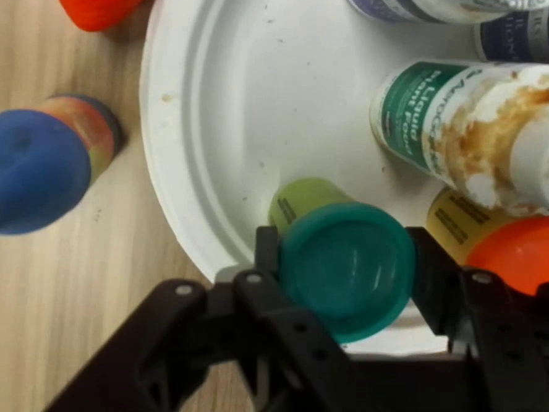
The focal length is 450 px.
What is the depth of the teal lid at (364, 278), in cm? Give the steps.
True span ≈ 4.7 cm
Opposite edges: (298, 219), (401, 311)
Span in pixels = √((401 − 298)² + (311 − 219)²) = 138 px
Depth = focal length × true span / span in pixels = 450 × 4.7 / 138 = 15.3 cm
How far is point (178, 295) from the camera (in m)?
0.114
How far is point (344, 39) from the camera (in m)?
0.180
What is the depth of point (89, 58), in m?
0.175
